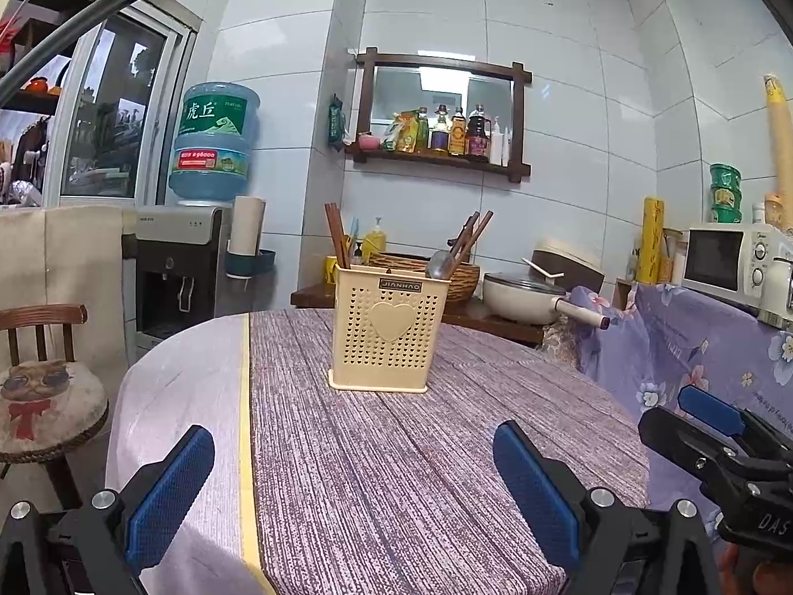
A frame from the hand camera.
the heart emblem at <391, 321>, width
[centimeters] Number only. 4.9
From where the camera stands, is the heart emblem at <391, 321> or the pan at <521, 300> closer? heart emblem
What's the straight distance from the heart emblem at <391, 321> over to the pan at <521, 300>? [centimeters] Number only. 67.1
